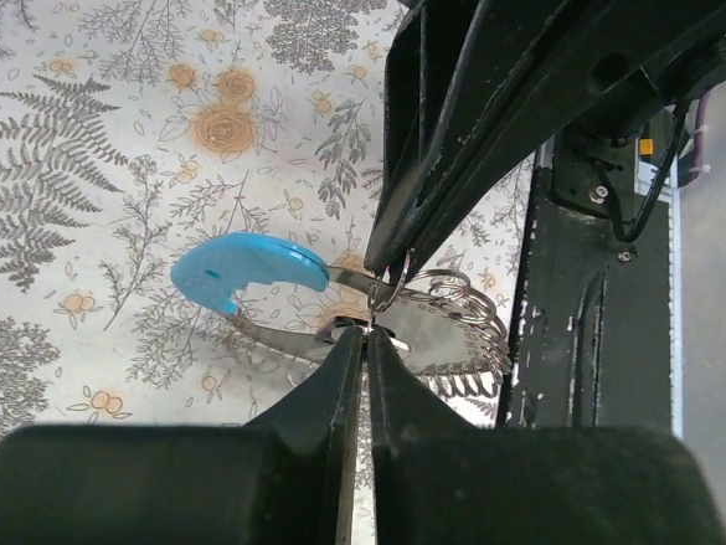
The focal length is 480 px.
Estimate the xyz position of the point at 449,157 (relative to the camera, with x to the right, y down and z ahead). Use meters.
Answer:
(0.022, -0.030, 0.124)

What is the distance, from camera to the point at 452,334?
165 millimetres

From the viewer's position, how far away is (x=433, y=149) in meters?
0.124

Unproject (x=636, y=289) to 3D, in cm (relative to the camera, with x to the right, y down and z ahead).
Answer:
(20.8, 1.3, 36.0)

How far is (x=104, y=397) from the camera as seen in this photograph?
10.69 inches

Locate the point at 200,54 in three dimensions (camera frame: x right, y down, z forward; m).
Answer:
(-0.124, -0.166, 0.369)

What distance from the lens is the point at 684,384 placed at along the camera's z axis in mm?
340

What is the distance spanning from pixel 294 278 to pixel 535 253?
0.247 m

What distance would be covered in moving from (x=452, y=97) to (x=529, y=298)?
255mm

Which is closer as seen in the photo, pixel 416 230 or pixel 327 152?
pixel 416 230

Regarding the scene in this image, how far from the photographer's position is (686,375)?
1.127 ft

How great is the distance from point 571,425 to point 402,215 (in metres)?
0.251

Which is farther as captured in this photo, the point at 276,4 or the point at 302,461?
the point at 276,4

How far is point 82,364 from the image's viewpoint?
276 millimetres

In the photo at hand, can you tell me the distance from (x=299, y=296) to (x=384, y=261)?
0.588ft

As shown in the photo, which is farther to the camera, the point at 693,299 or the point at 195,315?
the point at 693,299

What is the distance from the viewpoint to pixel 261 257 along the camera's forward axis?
6.24 inches

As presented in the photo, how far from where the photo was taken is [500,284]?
34.5 cm

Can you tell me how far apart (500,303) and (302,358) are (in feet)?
0.473

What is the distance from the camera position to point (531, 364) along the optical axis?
1.069 ft

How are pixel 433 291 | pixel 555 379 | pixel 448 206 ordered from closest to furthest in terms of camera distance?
pixel 448 206 → pixel 433 291 → pixel 555 379

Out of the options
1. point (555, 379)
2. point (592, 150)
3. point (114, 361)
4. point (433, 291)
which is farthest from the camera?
point (592, 150)

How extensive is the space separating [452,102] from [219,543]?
4.26 inches
